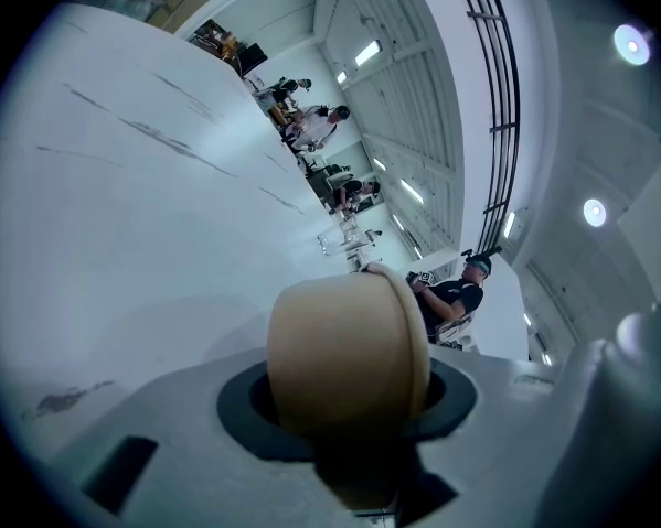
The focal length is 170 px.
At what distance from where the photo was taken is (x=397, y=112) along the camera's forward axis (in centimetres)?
267.9

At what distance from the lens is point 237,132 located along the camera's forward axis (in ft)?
0.685

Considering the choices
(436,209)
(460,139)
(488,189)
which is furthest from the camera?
(436,209)

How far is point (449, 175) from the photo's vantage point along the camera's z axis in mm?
2189

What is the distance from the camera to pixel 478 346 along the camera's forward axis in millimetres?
2462

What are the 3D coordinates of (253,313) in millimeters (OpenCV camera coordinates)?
(-64, 41, 129)

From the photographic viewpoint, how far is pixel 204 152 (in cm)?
13.3

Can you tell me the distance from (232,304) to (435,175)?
12.973 feet

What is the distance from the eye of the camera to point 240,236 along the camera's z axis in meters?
0.150

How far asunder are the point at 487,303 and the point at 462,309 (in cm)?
315.0

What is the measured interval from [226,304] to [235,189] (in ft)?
0.438

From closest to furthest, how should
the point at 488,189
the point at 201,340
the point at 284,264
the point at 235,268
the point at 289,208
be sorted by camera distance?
the point at 201,340 → the point at 235,268 → the point at 284,264 → the point at 289,208 → the point at 488,189

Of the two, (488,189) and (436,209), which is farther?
(436,209)

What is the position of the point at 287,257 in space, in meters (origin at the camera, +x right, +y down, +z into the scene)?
(-0.058, -0.009, 0.220)

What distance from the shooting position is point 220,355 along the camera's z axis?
0.088 meters

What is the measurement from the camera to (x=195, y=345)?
0.076 meters

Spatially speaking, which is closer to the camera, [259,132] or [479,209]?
[259,132]

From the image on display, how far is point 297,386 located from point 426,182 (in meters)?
4.461

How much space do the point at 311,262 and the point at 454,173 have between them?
10.283ft

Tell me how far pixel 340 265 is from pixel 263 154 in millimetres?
330

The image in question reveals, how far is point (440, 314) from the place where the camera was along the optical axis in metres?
0.971

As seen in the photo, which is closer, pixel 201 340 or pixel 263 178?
pixel 201 340

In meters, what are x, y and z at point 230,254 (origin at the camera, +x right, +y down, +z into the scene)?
(-0.086, -0.008, 0.131)
